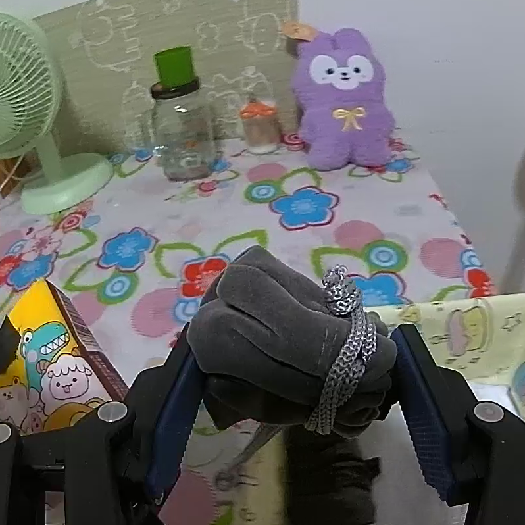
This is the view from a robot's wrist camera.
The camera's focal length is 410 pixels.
How far is the purple plush from me, looking through this camera? Reply in plain English. Answer: Its depth is about 53.7 centimeters.
How far is the cartoon packet from me, looking through this camera? Reply in plain English. Answer: Its depth is about 10.2 centimeters.
How far is the grey cloth near (264, 339) from me, looking through this camera? Reply in plain English. Answer: Its depth is about 9.9 centimeters.
